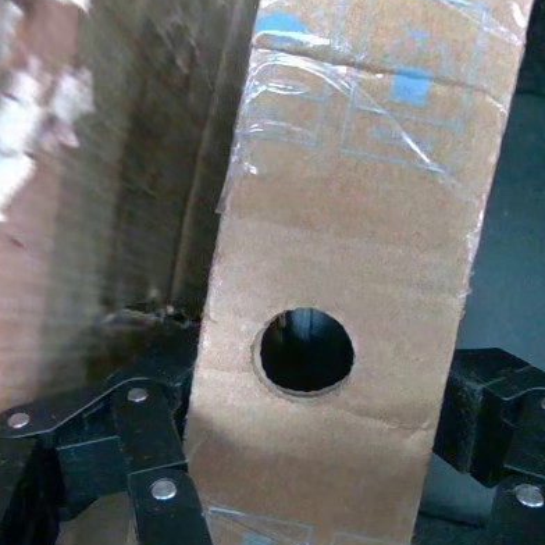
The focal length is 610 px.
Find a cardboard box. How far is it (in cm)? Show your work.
Location: (387, 39)
Edges: (218, 244), (466, 292)
Span in the image = sqrt((466 - 218)^2 + (292 - 244)^2) = 253 px
Real span ≈ 5.2 cm
Depth = focal length * real span / span in the image = 610 * 5.2 / 253 = 12.5 cm
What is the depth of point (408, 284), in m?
0.124
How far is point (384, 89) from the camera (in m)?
0.120
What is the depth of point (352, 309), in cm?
12.5
